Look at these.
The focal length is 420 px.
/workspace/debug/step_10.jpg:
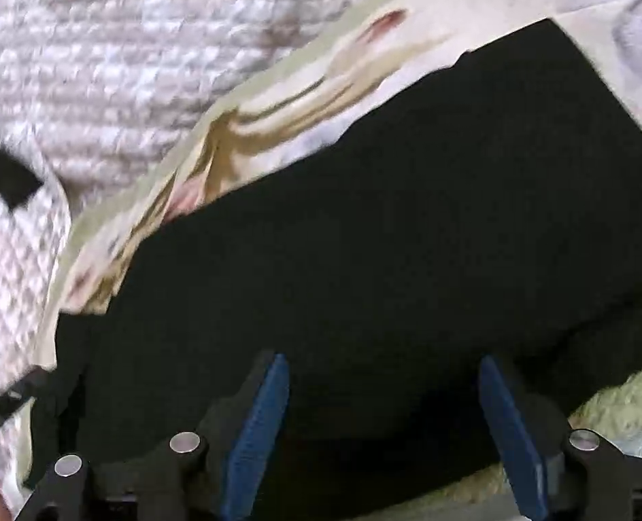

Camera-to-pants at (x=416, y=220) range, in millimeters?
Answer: roughly 159 mm
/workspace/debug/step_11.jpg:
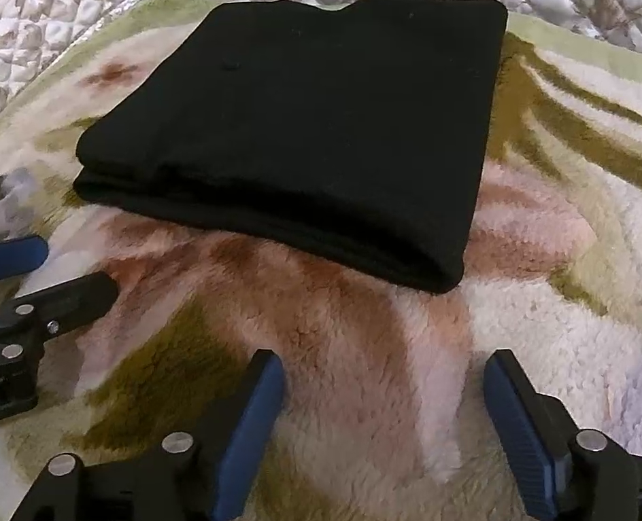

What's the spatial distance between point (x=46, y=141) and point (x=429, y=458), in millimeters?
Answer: roughly 303 mm
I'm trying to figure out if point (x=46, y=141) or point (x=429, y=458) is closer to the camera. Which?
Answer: point (x=429, y=458)
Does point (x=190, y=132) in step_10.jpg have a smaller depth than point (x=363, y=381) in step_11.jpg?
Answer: no
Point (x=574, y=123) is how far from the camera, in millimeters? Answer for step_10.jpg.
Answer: roughly 130 mm
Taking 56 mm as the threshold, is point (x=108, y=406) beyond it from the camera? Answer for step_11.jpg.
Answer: yes
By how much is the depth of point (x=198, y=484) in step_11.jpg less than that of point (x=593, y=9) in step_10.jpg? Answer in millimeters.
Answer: 97 mm
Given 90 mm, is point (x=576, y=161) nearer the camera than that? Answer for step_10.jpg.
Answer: no
